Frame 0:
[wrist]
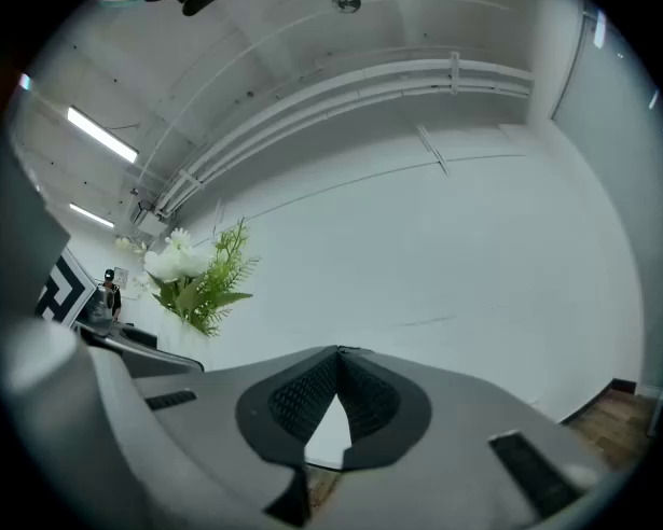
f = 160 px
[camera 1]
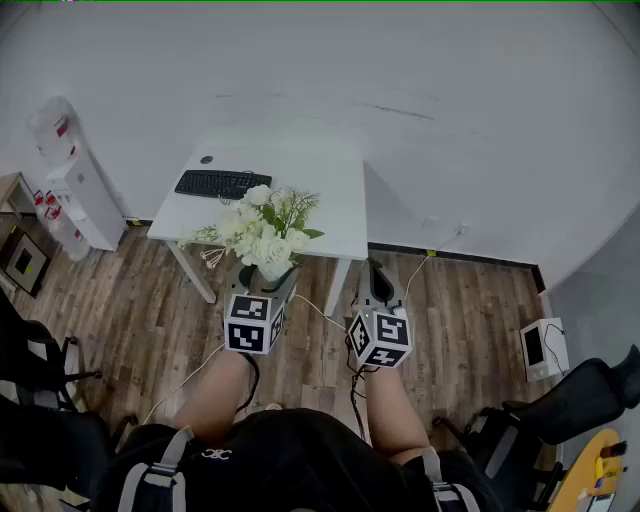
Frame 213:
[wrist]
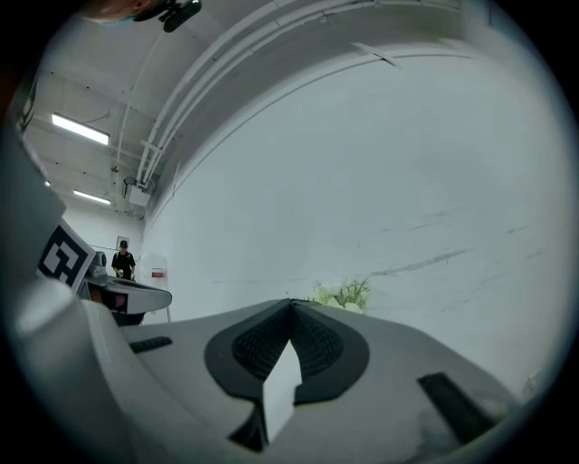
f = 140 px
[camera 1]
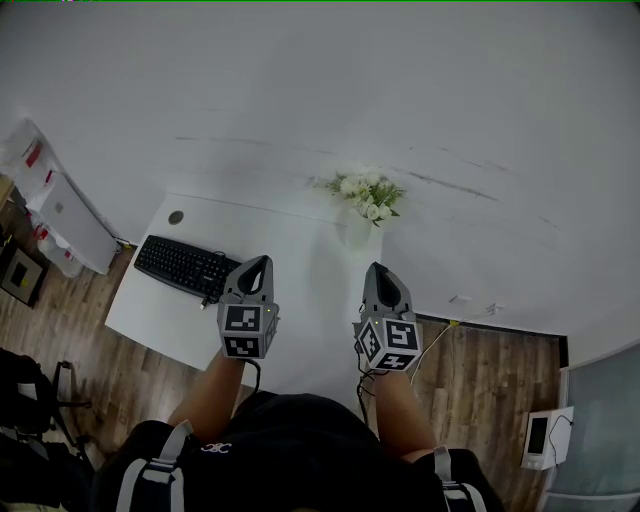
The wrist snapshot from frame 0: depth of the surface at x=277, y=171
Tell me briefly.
Approximately 1.897 meters.
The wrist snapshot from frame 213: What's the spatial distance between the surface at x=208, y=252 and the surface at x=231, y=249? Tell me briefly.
Roughly 0.250 meters in a straight line.
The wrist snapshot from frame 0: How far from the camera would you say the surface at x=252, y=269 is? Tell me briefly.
1.509 meters from the camera.
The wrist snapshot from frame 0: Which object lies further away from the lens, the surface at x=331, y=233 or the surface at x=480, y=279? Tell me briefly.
The surface at x=331, y=233 sits farther back.
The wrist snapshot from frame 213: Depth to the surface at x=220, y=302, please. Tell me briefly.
That's 0.651 meters.
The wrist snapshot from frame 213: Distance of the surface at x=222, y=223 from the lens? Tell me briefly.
I'd estimate 0.776 meters.
